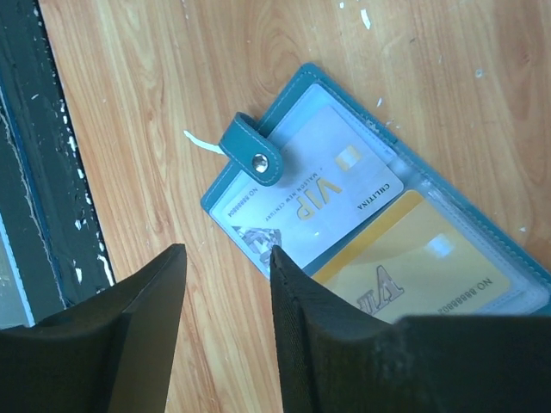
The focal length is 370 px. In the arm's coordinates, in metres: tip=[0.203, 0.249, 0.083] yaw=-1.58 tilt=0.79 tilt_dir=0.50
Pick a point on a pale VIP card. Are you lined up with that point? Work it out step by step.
Pale VIP card: at (318, 185)
Spot straight below the gripper: (276, 221)
Offset right in the image ≈ 0.022 m
Offset up in the image ≈ 0.021 m
Image right, in the arm's axes = (cos(yaw), sin(yaw)) = (cos(-1.58), sin(-1.58)) = (-0.009, -1.000)
Image up, in the arm's axes = (-sin(yaw), cos(yaw)) = (1.000, -0.009)
Move = offset right × image right + offset up × image up = 0.022 × (-0.009, -1.000) + 0.021 × (1.000, -0.009) = (0.021, -0.022) m
Goal = tip + move = (0.203, 0.249) + (0.021, -0.022) = (0.224, 0.227) m
Length of the move = √(0.021² + (-0.022)²) = 0.030 m
Lined up (within 0.02 m)? 0.030 ≥ 0.02, so no
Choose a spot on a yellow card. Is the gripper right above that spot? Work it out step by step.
Yellow card: at (421, 275)
Spot straight below the gripper: (276, 221)
Offset right in the image ≈ 0.072 m
Offset up in the image ≈ -0.015 m
Image right, in the arm's axes = (cos(yaw), sin(yaw)) = (cos(-1.58), sin(-1.58)) = (-0.009, -1.000)
Image up, in the arm's axes = (-sin(yaw), cos(yaw)) = (1.000, -0.009)
Move = offset right × image right + offset up × image up = 0.072 × (-0.009, -1.000) + (-0.015) × (1.000, -0.009) = (-0.016, -0.072) m
Goal = tip + move = (0.203, 0.249) + (-0.016, -0.072) = (0.187, 0.177) m
Length of the move = √((-0.016)² + (-0.072)²) = 0.074 m
Lined up (within 0.02 m)? 0.074 ≥ 0.02, so no
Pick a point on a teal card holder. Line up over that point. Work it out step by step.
Teal card holder: at (480, 245)
Spot straight below the gripper: (276, 221)
Offset right in the image ≈ 0.093 m
Offset up in the image ≈ 0.002 m
Image right, in the arm's axes = (cos(yaw), sin(yaw)) = (cos(-1.58), sin(-1.58)) = (-0.009, -1.000)
Image up, in the arm's axes = (-sin(yaw), cos(yaw)) = (1.000, -0.009)
Move = offset right × image right + offset up × image up = 0.093 × (-0.009, -1.000) + 0.002 × (1.000, -0.009) = (0.001, -0.093) m
Goal = tip + move = (0.203, 0.249) + (0.001, -0.093) = (0.204, 0.156) m
Length of the move = √(0.001² + (-0.093)²) = 0.093 m
Lined up before moving (within 0.02 m)? 0.093 ≥ 0.02, so no
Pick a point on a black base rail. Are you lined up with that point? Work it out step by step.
Black base rail: at (6, 129)
Spot straight below the gripper: (276, 221)
Offset right in the image ≈ -0.243 m
Offset up in the image ≈ 0.049 m
Image right, in the arm's axes = (cos(yaw), sin(yaw)) = (cos(-1.58), sin(-1.58)) = (-0.009, -1.000)
Image up, in the arm's axes = (-sin(yaw), cos(yaw)) = (1.000, -0.009)
Move = offset right × image right + offset up × image up = -0.243 × (-0.009, -1.000) + 0.049 × (1.000, -0.009) = (0.051, 0.243) m
Goal = tip + move = (0.203, 0.249) + (0.051, 0.243) = (0.254, 0.492) m
Length of the move = √(0.051² + 0.243²) = 0.248 m
Lined up (within 0.02 m)? 0.248 ≥ 0.02, so no
